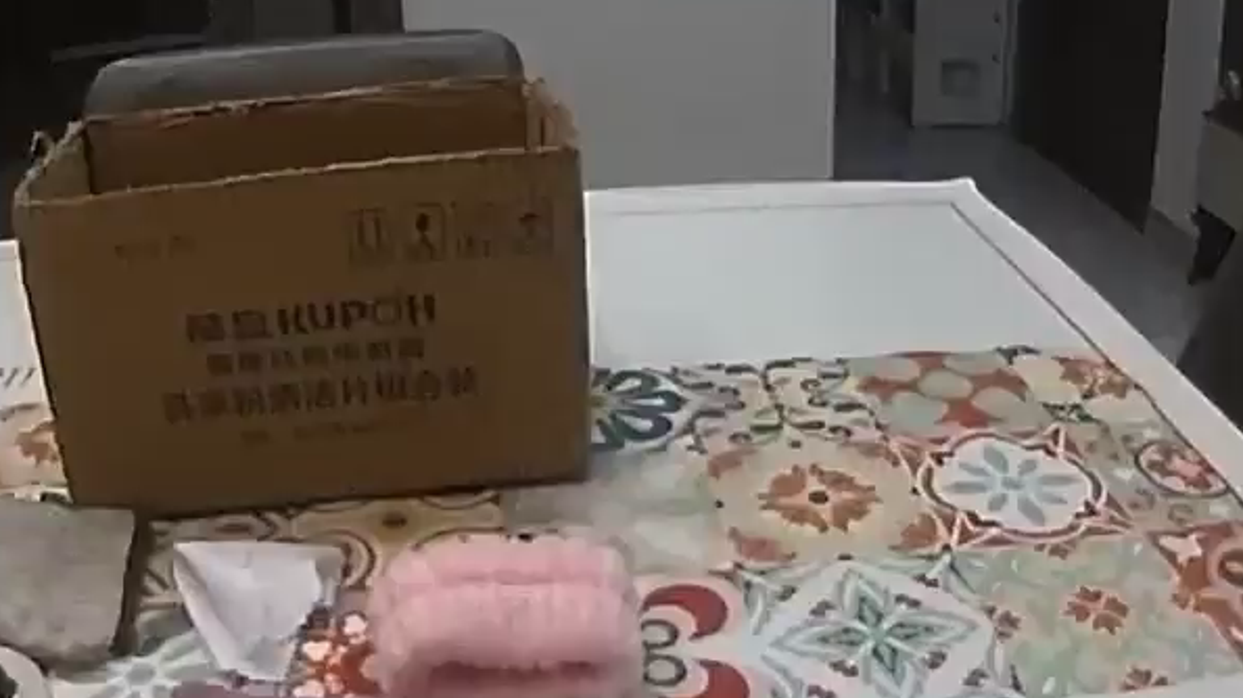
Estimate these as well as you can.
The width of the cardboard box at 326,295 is 22.9 centimetres.
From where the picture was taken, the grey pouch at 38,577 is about 48.8 centimetres away.
